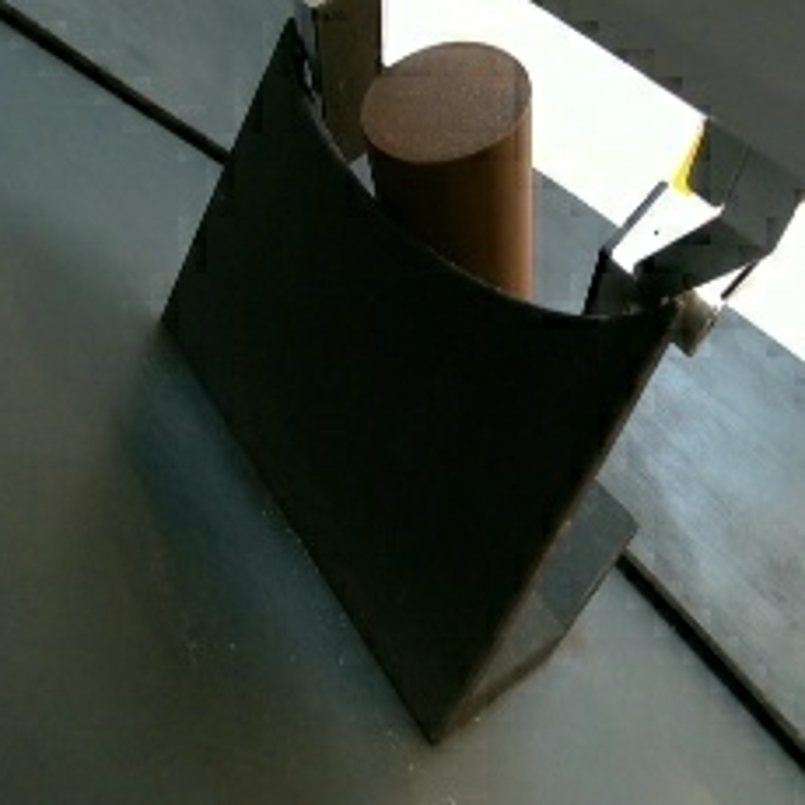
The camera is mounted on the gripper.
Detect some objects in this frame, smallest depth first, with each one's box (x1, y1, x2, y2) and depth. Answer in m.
1. black curved holder: [168, 24, 676, 738], 0.112 m
2. brown cylinder: [360, 42, 532, 298], 0.121 m

